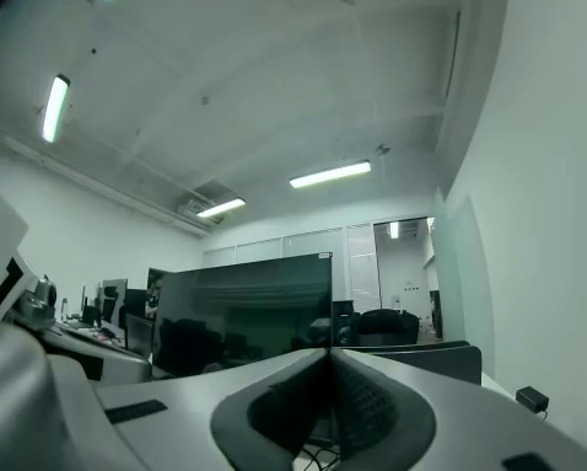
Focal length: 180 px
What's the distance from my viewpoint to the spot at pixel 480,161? 1.27 meters.
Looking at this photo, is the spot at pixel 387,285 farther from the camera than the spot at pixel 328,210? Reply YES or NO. NO.
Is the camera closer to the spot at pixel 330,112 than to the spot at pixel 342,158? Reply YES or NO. YES.
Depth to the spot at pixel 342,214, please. 3.47 meters.
